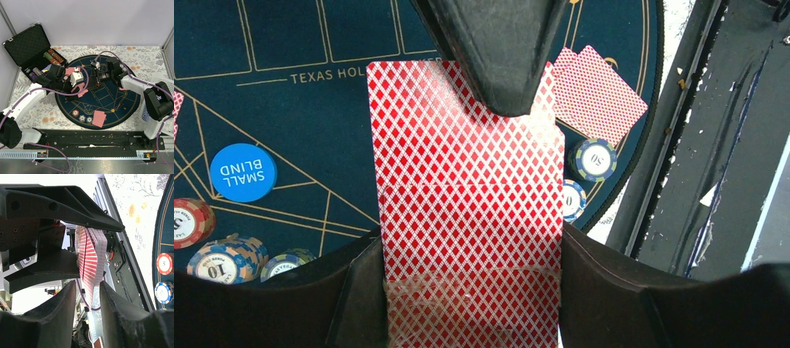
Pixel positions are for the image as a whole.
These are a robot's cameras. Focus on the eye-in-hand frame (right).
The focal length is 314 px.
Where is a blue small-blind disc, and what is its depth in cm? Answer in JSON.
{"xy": [243, 172], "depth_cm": 26.1}
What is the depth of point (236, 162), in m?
0.261
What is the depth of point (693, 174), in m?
0.328
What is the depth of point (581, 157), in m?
0.282
